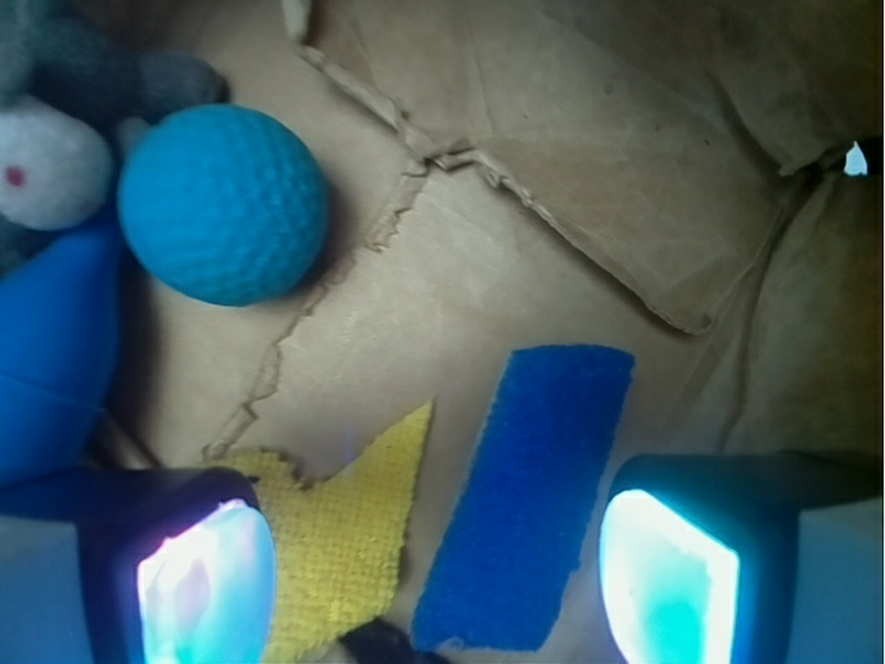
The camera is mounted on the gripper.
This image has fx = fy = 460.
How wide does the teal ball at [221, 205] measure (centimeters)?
4.1
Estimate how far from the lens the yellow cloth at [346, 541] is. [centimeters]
10.5
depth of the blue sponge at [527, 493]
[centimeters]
9.2
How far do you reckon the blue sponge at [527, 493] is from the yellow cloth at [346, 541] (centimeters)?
4.4
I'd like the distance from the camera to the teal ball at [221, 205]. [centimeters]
7.9
